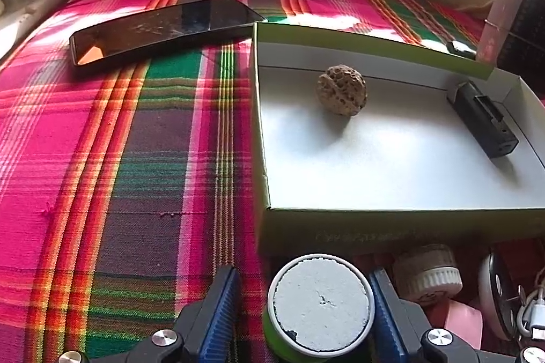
> If this scene were split into depth-ordered layers for compositing, would the layer for the grey lid @ (321, 311) sit above the layer for the walnut @ (342, 90)?
yes
> To correct an aim that landed on the dark phone @ (164, 32) when the walnut @ (342, 90) was the target, which way in the image should it move, left or right?
right
> To bring the camera into contact with one of the grey lid @ (321, 311) or the dark phone @ (164, 32), which needs more travel?
the dark phone
> A guess about which side of the dark phone @ (164, 32) the walnut @ (342, 90) is on turned out incorrect. Which side was guessed, left or right?
left
